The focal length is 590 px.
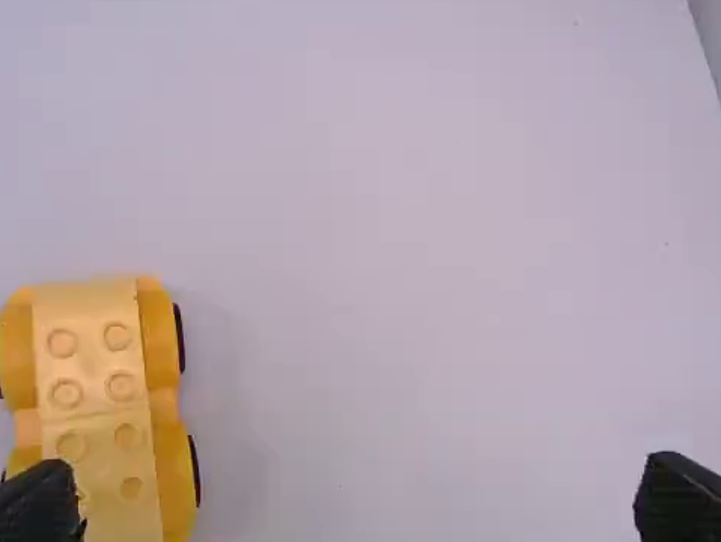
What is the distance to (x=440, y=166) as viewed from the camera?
30.0cm

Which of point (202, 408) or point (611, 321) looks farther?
point (611, 321)

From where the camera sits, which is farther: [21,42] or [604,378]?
[604,378]

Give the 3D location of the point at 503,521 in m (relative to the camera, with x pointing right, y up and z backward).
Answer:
(0.064, -0.112, -0.263)

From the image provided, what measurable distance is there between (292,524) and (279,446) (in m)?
0.030

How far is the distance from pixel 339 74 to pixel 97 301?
0.543 ft

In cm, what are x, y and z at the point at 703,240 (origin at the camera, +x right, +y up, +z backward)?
(20.9, 1.9, -35.8)

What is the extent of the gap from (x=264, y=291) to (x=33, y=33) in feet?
0.471

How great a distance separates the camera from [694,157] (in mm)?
375

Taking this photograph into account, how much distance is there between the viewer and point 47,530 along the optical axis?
8.6cm

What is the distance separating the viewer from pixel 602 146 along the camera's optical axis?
34.6cm

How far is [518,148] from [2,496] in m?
0.295

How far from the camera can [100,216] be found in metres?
0.234

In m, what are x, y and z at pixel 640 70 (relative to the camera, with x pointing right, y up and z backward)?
(0.179, 0.129, -0.377)

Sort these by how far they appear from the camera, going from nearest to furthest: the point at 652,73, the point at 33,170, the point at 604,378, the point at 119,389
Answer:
1. the point at 119,389
2. the point at 33,170
3. the point at 604,378
4. the point at 652,73

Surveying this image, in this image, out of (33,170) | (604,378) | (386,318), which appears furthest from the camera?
(604,378)

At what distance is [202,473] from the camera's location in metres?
0.224

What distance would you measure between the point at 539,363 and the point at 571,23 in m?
0.216

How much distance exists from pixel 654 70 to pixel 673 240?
0.117 m

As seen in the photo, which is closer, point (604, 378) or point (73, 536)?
point (73, 536)

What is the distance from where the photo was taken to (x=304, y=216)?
0.266 meters

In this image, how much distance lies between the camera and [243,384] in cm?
23.7

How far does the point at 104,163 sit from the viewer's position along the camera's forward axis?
0.787 ft
